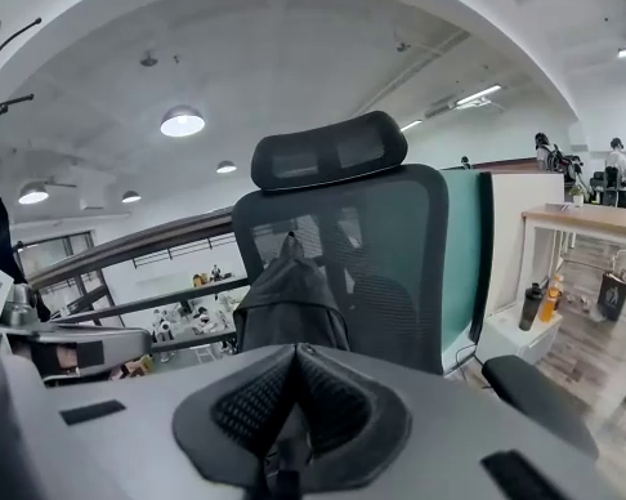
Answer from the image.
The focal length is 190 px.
| the point at (350, 159) depth estimate | 0.42 metres |
| the point at (282, 83) vs the point at (148, 244) closest | the point at (148, 244) |
| the point at (238, 193) camera distance | 5.23 metres |
| Euclidean the point at (137, 106)–the point at (238, 193) | 3.35 metres |
| the point at (381, 173) or the point at (137, 106) farther away | the point at (137, 106) |
